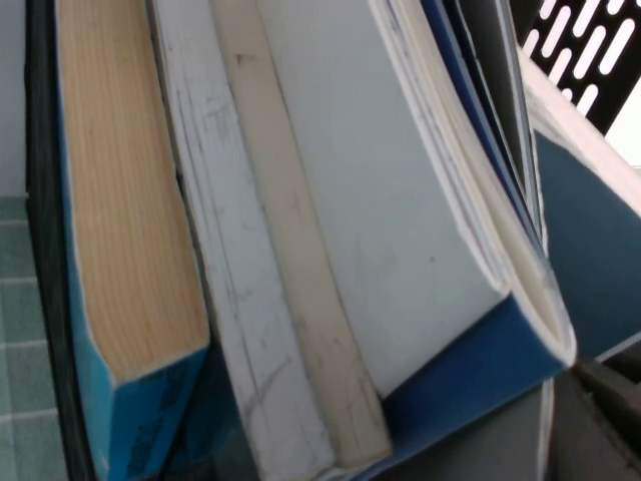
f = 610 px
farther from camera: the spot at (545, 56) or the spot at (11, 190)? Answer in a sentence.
In this photo, of the spot at (545, 56) and the spot at (11, 190), the more distant one is the spot at (11, 190).

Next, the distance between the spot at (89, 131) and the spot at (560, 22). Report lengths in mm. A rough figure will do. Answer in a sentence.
A straight line from the spot at (89, 131) to the spot at (560, 22) would be 281mm long.

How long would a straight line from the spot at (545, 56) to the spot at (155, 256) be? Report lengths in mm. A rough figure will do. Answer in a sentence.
From the spot at (545, 56) to the spot at (155, 256) it is 285mm.

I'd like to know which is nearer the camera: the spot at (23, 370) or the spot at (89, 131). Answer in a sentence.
Comparing the spot at (23, 370) with the spot at (89, 131), the nearer to the camera is the spot at (89, 131).

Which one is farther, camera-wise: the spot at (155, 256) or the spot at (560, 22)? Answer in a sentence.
Of the spot at (155, 256) and the spot at (560, 22), the one with the larger depth is the spot at (560, 22).

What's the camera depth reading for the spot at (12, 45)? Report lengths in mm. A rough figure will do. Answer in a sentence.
The range from the camera to the spot at (12, 45) is 308mm.

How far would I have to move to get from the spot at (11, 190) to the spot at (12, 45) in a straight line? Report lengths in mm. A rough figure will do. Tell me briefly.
Straight-line distance, the spot at (11, 190) to the spot at (12, 45): 126mm.

